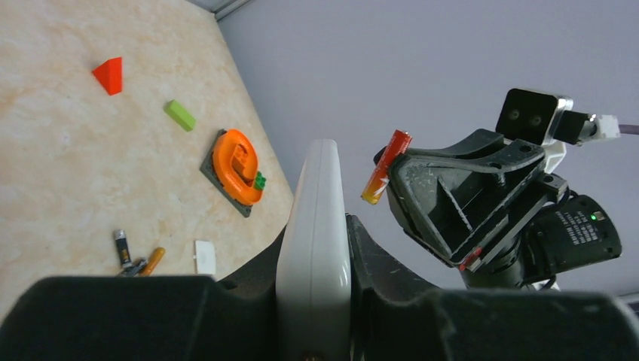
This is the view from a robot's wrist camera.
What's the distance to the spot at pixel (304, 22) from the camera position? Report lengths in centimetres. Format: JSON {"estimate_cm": 80.6}
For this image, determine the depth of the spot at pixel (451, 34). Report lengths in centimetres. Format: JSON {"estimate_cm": 72.9}
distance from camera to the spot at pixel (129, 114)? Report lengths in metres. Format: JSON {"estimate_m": 0.443}
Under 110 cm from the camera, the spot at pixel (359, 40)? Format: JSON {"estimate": true}
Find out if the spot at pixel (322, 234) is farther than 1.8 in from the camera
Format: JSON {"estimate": true}
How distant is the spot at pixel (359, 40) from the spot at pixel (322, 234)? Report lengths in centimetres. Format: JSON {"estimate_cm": 78.2}
